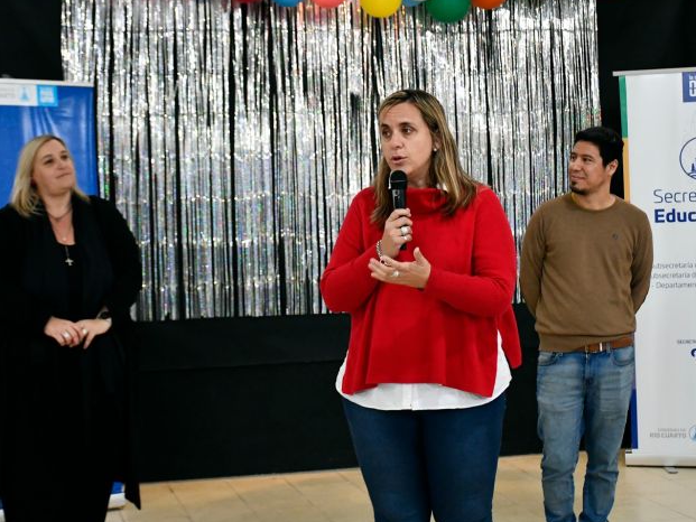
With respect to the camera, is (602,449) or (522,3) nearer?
(602,449)

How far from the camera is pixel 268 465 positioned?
573 cm

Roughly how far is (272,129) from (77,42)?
3.67ft

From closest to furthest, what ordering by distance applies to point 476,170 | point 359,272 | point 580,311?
1. point 359,272
2. point 580,311
3. point 476,170

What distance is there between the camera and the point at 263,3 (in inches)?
223

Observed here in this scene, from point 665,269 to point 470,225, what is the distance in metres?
3.35

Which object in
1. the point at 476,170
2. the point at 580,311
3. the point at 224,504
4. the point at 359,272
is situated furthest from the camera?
the point at 476,170

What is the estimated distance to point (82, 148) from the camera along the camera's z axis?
490 cm

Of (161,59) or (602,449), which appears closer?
(602,449)

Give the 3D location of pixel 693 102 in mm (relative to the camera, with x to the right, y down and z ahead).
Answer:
(1833, -842, 5470)

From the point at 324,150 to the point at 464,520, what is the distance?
3.60 m

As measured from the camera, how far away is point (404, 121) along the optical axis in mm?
2422

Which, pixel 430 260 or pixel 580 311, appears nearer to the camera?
pixel 430 260

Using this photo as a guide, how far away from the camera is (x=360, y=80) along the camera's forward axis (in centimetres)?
581

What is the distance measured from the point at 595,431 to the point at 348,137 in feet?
8.39

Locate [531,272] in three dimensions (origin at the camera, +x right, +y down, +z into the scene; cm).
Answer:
(70, 4, 392)

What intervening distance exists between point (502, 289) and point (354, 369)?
0.39 meters

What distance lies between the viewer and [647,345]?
547cm

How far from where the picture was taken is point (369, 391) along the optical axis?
239 cm

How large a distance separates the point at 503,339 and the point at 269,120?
3.36 meters

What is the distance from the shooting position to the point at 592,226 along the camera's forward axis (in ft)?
12.5

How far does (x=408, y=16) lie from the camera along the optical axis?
5.87 meters

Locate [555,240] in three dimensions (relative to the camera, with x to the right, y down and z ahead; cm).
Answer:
(77, -8, 383)
